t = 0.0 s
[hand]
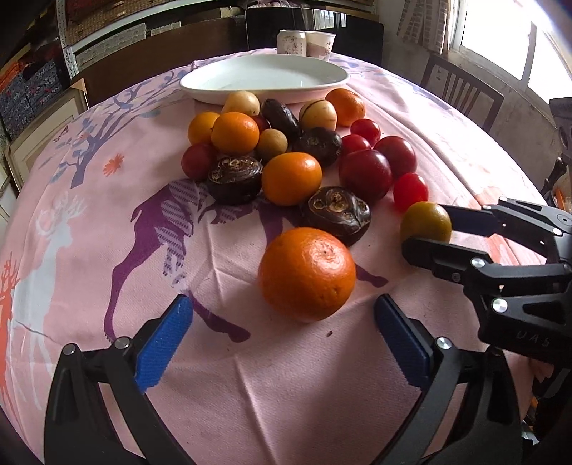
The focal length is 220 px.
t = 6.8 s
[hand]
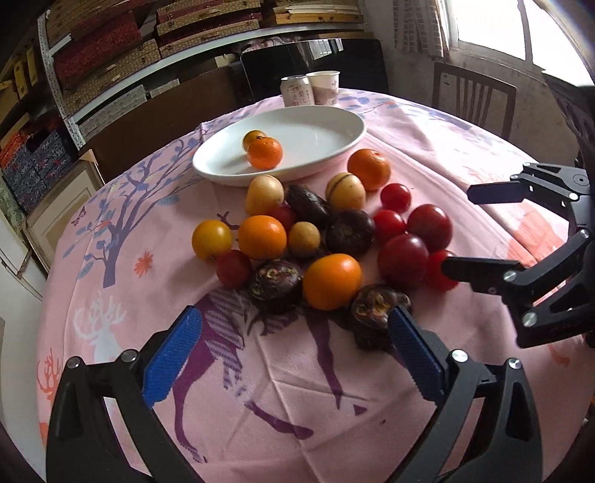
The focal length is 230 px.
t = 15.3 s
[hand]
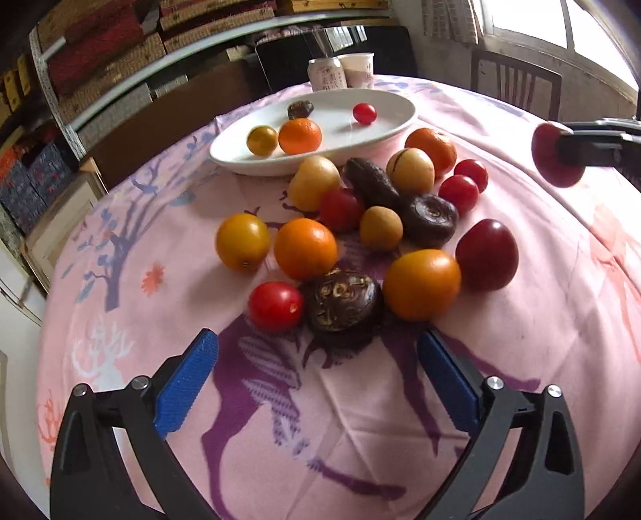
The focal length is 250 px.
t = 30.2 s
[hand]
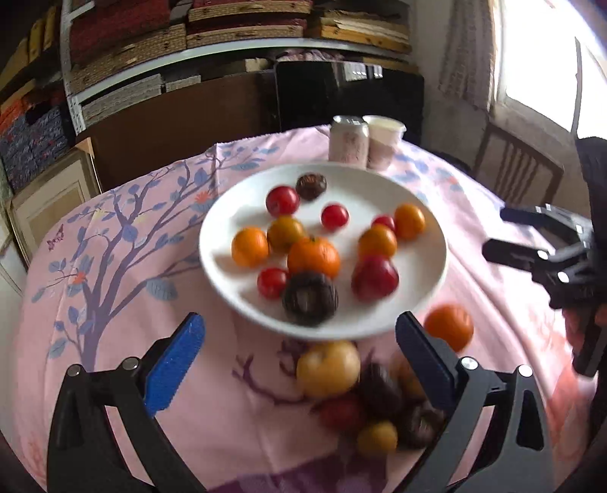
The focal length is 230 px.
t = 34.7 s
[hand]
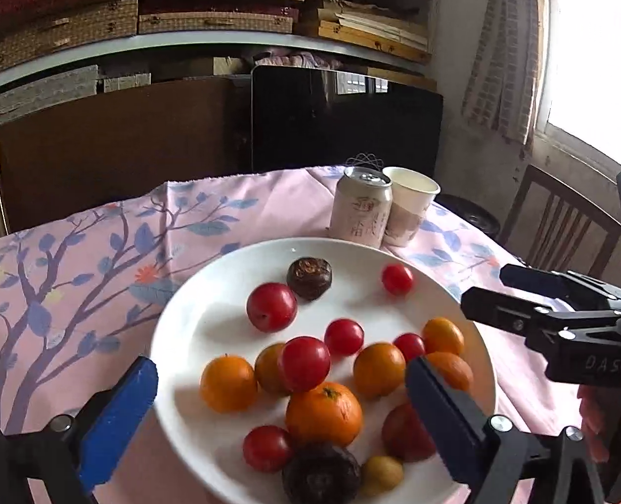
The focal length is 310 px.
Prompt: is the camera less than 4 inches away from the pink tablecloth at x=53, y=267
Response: no

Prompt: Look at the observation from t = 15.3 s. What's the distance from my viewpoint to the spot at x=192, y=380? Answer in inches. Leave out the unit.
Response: 3.3

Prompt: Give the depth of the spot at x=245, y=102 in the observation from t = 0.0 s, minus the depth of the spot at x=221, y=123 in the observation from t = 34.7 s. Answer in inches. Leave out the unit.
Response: -29.2

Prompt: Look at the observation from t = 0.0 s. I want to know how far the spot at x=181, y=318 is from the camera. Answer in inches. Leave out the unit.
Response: 3.7

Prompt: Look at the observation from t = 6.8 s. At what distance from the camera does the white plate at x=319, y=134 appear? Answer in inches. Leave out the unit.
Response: 13.2

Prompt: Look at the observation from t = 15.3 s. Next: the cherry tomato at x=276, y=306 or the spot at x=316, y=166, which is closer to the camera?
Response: cherry tomato at x=276, y=306

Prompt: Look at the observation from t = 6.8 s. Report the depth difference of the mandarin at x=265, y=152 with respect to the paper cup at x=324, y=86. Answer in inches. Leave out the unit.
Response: -5.2

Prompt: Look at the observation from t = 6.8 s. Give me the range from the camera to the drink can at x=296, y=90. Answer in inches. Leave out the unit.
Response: 14.8

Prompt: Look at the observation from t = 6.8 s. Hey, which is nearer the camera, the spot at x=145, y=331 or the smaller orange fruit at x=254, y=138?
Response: spot at x=145, y=331

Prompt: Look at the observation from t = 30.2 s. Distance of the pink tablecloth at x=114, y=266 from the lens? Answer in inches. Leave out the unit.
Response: 8.9

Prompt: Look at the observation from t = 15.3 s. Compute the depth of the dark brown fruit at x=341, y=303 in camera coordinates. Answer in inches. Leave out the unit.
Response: 4.5

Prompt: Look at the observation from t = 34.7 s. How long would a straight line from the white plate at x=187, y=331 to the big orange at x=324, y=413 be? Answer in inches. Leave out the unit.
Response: 4.6

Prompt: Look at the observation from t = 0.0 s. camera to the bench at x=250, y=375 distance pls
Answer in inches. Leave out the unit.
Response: 3.6

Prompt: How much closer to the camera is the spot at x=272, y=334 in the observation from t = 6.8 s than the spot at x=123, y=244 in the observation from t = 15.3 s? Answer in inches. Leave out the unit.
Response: 3.4

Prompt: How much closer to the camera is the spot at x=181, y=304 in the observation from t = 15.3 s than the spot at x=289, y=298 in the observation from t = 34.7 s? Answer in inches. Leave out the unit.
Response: 2.6

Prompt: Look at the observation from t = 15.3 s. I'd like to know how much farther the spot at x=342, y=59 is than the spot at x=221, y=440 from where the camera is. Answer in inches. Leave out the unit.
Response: 9.1

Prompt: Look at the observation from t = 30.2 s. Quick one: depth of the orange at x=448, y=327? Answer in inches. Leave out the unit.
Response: 5.5

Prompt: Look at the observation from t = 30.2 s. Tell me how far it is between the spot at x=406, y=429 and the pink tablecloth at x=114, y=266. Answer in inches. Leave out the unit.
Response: 13.4

